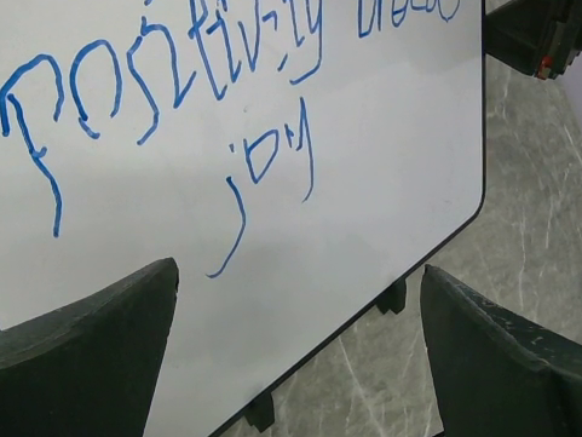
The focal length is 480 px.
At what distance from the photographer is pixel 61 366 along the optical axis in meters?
0.084

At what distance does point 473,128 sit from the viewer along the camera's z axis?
0.435 m

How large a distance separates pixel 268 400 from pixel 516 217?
1.276ft

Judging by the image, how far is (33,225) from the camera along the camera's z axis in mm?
203

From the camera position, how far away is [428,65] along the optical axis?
36.6cm

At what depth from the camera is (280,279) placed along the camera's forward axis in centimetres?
30.8

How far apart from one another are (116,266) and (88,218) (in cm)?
2.8

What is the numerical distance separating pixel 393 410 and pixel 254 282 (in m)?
0.195

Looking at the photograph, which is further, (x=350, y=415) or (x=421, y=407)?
(x=421, y=407)

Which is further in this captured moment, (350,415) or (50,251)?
(350,415)

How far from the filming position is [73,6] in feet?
0.638

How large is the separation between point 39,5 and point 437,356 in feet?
0.629

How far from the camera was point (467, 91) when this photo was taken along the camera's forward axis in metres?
0.414

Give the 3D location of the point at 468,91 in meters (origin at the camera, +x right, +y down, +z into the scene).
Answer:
(0.159, -0.114, 0.414)

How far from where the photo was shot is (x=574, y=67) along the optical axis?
71.8cm

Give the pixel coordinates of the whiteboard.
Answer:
[404,166]

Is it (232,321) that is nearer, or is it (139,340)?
(139,340)

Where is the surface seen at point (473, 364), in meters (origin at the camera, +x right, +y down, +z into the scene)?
(0.038, 0.031, 0.097)
